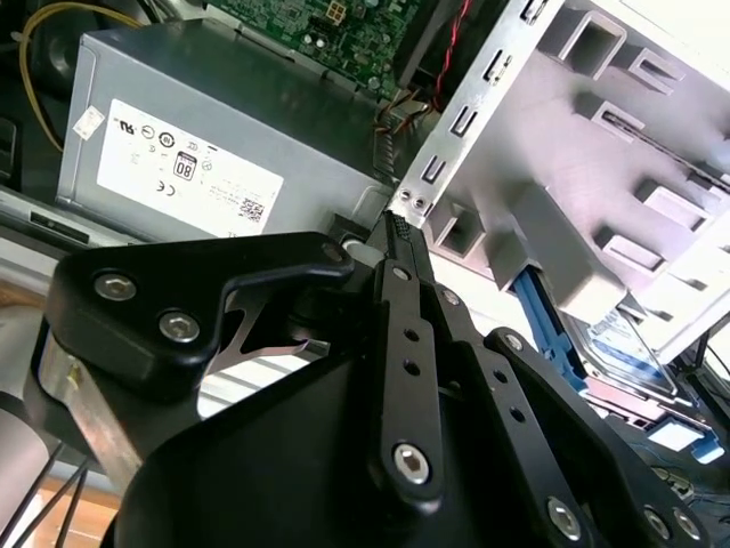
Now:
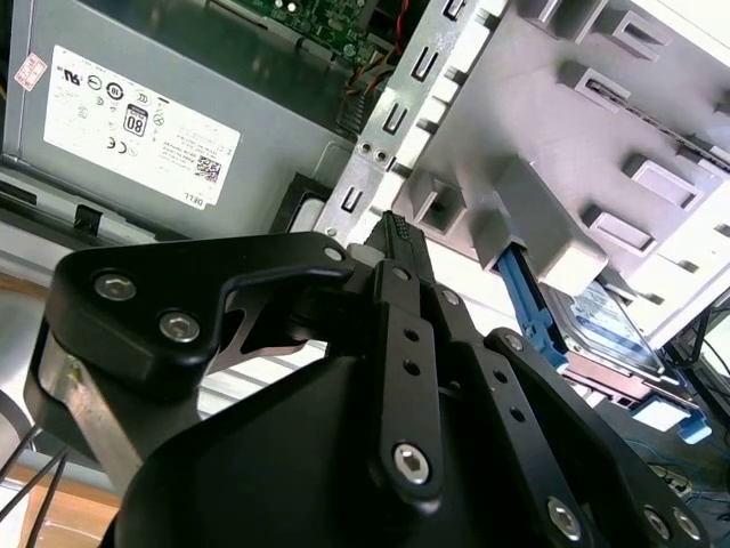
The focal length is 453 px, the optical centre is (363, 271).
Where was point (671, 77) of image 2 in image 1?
[683, 107]
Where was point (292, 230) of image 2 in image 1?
hidden
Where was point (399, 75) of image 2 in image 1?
[440, 132]
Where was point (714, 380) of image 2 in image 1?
[717, 385]
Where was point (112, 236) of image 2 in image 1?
hidden
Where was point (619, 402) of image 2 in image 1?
[635, 423]
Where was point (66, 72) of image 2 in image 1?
[122, 123]
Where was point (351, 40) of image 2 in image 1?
[376, 73]
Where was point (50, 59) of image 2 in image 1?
[108, 112]
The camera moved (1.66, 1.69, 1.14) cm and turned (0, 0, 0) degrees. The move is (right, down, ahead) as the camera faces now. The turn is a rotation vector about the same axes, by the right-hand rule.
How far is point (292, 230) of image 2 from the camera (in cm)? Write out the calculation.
Match in image 1: hidden, so can't triangulate
Depth ≈ 20.1 cm
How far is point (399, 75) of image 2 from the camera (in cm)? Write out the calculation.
Match in image 1: (440, 132)
Lens distortion: small
Corrected for the turn = (440, 132) rotated by (0, 0, 0) degrees = (440, 132)
Disparity in y = 132 - 75 = 57 px
Pixels from centre = 132 - 271 = -139 px
Depth = (focal length × move down - pixels from centre × move ahead) / disparity = (453 × 1.69 - (-139) × 1.14) / 57 = (765.57 - (-158.46)) / 57 = 924.03 / 57 = 16.2 cm
